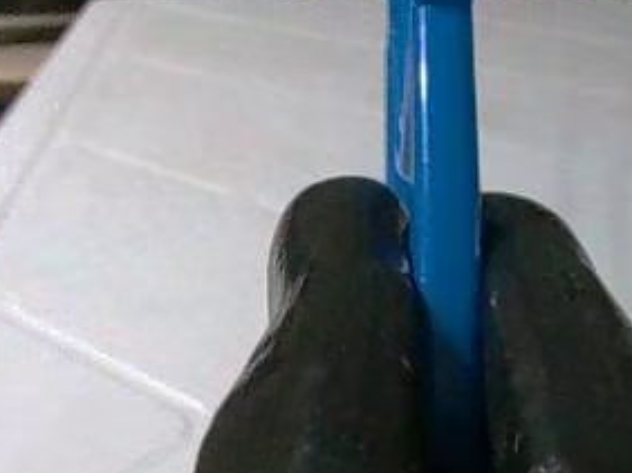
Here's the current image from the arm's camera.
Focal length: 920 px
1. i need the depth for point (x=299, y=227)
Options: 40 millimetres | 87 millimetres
87 millimetres
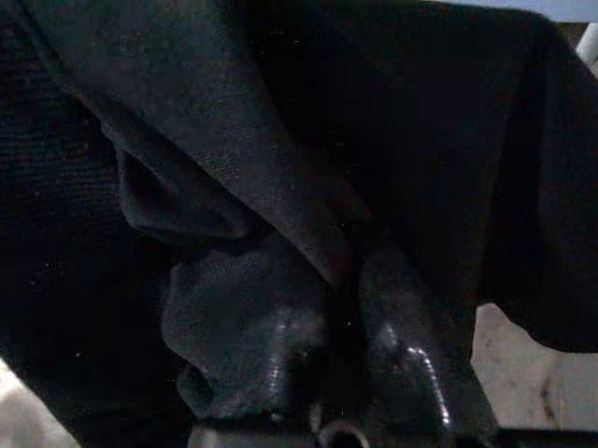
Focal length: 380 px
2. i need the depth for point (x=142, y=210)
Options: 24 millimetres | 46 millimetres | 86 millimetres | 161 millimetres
86 millimetres
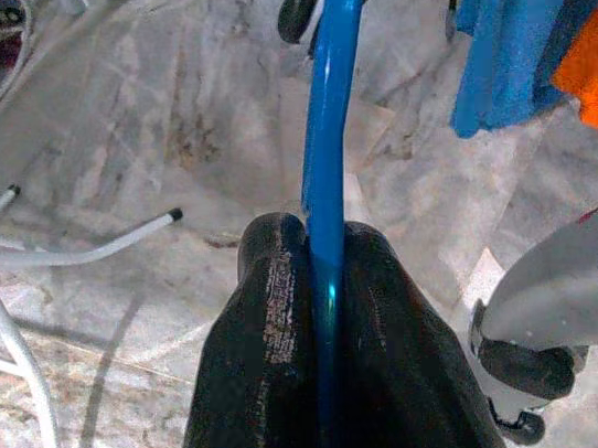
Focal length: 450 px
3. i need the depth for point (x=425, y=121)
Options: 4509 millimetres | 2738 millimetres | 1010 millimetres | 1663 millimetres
1010 millimetres
